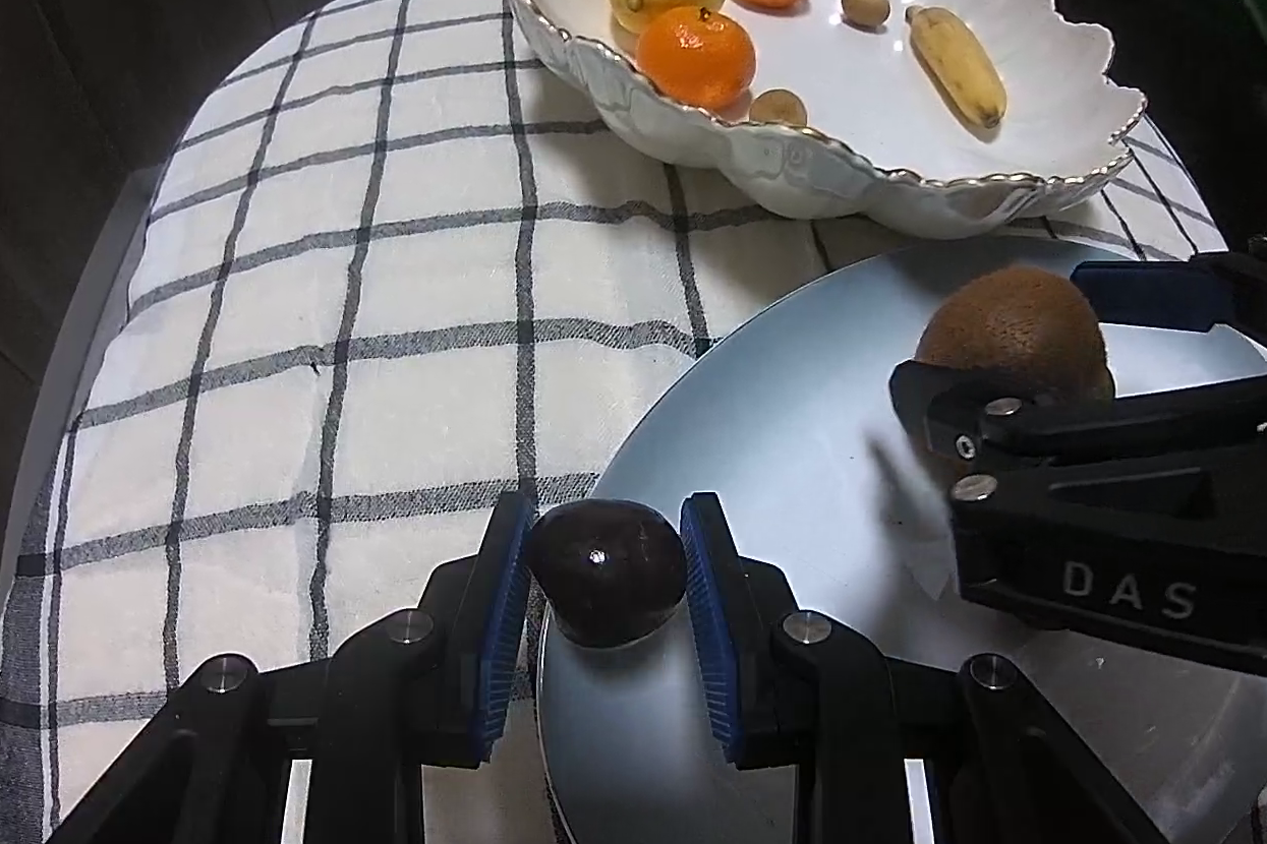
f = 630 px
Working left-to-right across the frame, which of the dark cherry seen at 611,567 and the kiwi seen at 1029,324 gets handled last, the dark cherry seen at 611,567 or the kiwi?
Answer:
The kiwi
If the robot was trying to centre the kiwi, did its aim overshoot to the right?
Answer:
No
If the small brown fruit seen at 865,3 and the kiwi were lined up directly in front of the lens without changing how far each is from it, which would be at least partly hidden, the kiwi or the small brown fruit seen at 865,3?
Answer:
The small brown fruit
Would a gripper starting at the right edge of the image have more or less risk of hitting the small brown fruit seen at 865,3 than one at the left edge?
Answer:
More
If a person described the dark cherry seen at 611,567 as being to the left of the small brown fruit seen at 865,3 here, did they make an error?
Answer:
No
